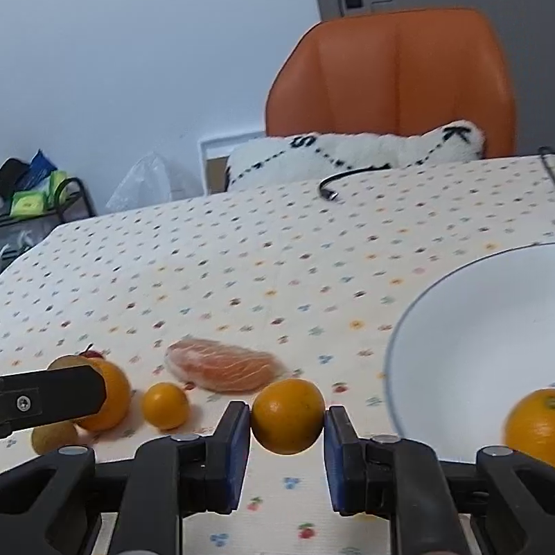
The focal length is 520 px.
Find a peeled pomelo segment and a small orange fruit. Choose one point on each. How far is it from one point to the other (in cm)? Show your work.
Peeled pomelo segment: pixel (219, 367), depth: about 27.3 cm
Small orange fruit: pixel (165, 408), depth: about 25.4 cm
Difference across the image: about 3.2 cm
Depth difference = 27.3 - 25.4 = 1.9 cm
Total distance = sqrt(difference across the image^2 + depth difference^2) = sqrt(3.2^2 + 1.9^2) = 3.7 cm
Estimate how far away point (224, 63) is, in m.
1.610
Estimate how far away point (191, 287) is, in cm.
39.3
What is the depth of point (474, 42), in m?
0.756
